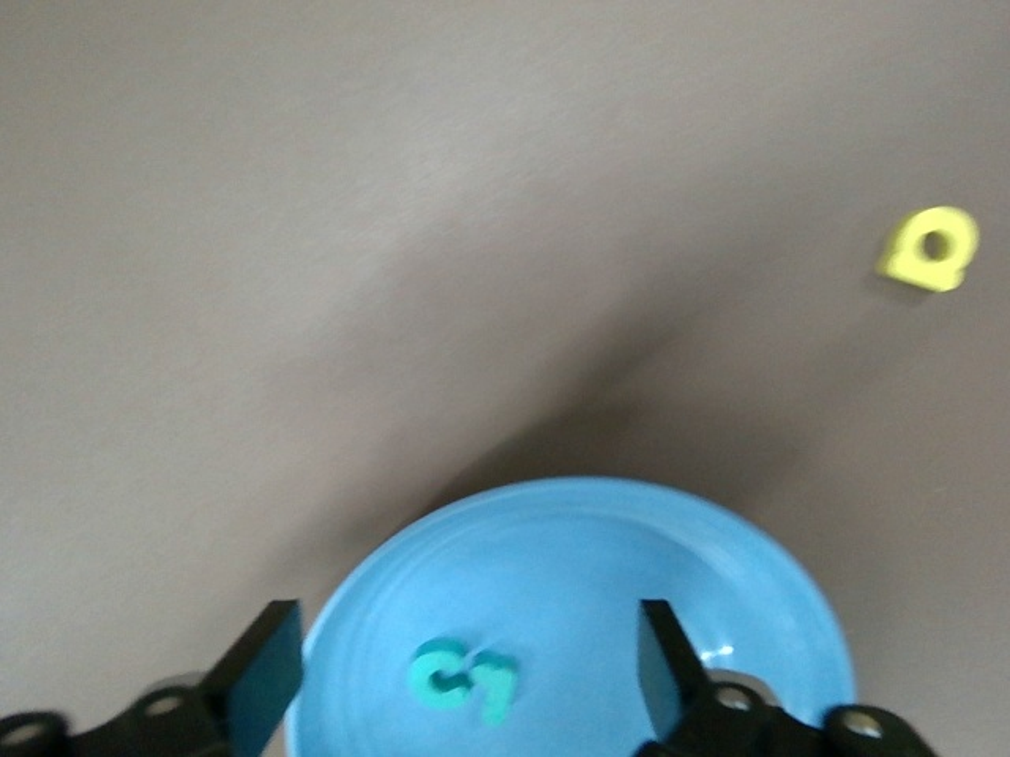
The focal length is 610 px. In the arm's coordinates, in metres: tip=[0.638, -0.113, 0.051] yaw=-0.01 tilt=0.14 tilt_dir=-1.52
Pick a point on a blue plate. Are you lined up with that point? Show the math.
Blue plate: pixel (534, 571)
Spot straight below the gripper: (478, 534)
Offset right in the picture: about 0.019 m
Offset up in the picture: about -0.018 m
Picture right, in the arm's axes = (cos(yaw), sin(yaw)) = (cos(-0.01), sin(-0.01)) = (1.000, -0.010)
Picture up, in the arm's axes = (-sin(yaw), cos(yaw)) = (0.010, 1.000)
Move = offset right * picture right + offset up * picture up = 0.019 * (1.000, -0.010) + (-0.018) * (0.010, 1.000) = (0.019, -0.018) m
New position = tip + move = (0.638, -0.113) + (0.019, -0.018) = (0.657, -0.131) m
Length of the move = sqrt(0.019^2 + (-0.018)^2) = 0.026 m
Lined up (within 0.02 m)? 0.026 >= 0.02, so no
